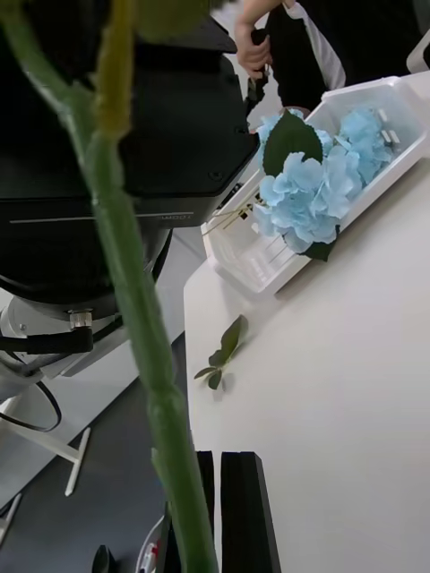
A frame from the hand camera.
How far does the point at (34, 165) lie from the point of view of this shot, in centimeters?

It's about 9 centimeters away.

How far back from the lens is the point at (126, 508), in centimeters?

188 centimeters.

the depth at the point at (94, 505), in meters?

Roughly 2.17 meters.

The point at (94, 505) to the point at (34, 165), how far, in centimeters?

About 259 centimeters apart.

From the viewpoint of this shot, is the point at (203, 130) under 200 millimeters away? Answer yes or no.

yes

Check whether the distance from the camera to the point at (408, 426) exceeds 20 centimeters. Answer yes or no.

yes

